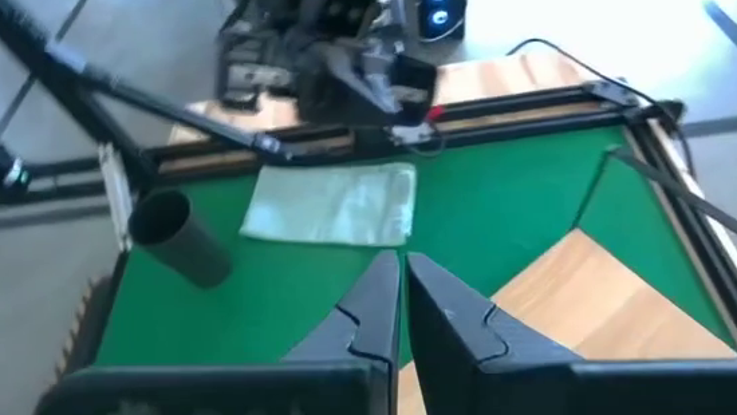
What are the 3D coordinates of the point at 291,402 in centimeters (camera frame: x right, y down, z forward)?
(-0.6, 1.6, 3.5)

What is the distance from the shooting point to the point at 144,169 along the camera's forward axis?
668 millimetres

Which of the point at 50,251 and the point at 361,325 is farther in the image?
the point at 50,251

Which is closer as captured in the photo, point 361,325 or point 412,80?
point 361,325

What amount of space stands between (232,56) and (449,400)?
30.9 centimetres

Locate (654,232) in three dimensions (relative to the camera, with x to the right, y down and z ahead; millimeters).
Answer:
(342, 29, 514)

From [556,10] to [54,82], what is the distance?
220.3 centimetres

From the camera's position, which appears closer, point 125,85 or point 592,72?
point 125,85

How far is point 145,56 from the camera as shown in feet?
8.017

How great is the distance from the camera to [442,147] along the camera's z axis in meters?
0.641

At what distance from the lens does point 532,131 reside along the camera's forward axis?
24.72 inches

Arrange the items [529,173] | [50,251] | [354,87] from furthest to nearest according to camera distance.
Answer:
[50,251] → [529,173] → [354,87]

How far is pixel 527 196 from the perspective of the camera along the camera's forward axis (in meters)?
0.573

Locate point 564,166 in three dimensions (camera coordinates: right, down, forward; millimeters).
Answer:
(268, -56, 590)

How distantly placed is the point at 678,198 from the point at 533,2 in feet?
6.480

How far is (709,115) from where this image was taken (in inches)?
63.65

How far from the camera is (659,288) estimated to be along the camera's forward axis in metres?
0.474

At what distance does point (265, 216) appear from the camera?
0.626 m

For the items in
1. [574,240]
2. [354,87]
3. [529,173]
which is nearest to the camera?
[354,87]

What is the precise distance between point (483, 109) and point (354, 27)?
412 mm

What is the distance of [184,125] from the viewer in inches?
23.46

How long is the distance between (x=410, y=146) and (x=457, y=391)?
59.3 centimetres

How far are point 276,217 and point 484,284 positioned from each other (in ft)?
0.978
